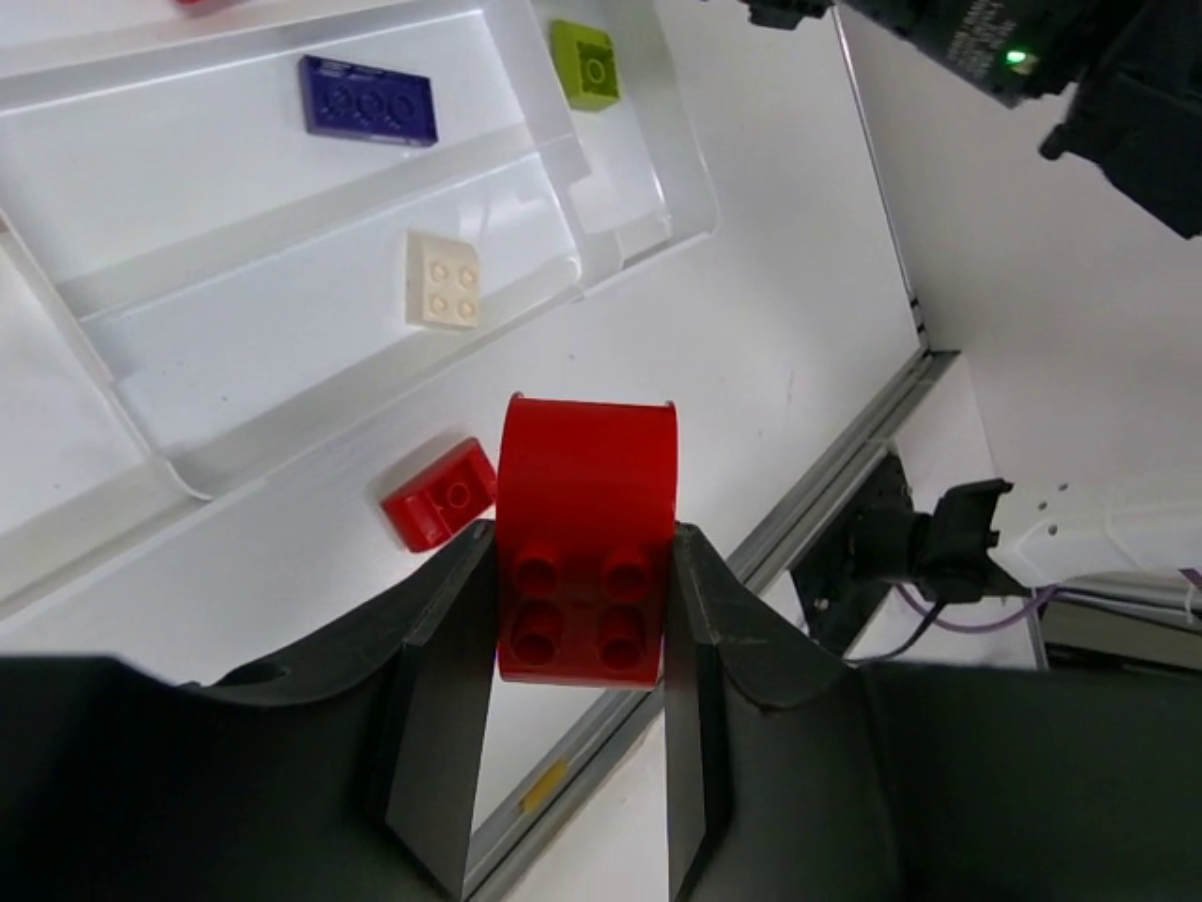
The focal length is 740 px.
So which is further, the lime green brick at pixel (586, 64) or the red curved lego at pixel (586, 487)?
lime green brick

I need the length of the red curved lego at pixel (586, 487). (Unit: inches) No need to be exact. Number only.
2

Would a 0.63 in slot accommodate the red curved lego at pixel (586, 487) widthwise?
Nope

